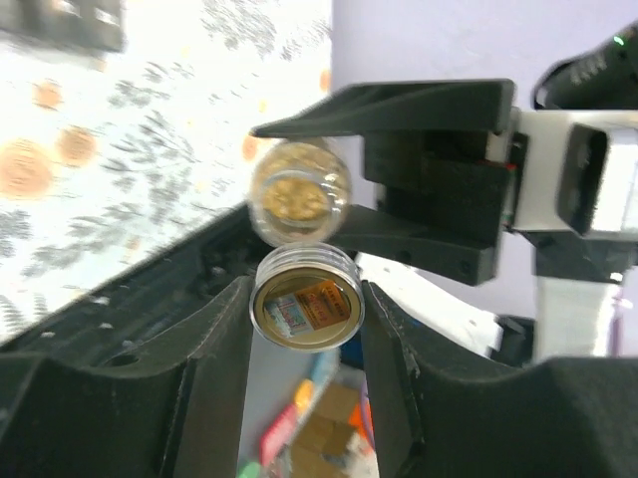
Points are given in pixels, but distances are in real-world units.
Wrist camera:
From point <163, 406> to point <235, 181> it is 42.7 cm.
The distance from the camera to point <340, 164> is 18.4 cm.
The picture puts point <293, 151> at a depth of 17.7 cm.
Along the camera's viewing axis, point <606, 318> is 31.9 cm out.
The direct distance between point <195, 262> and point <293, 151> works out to 28.9 cm.
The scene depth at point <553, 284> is 31.0 cm.
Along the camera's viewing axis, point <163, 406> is 5.9 cm out.
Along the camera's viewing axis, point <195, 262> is 43.3 cm out.
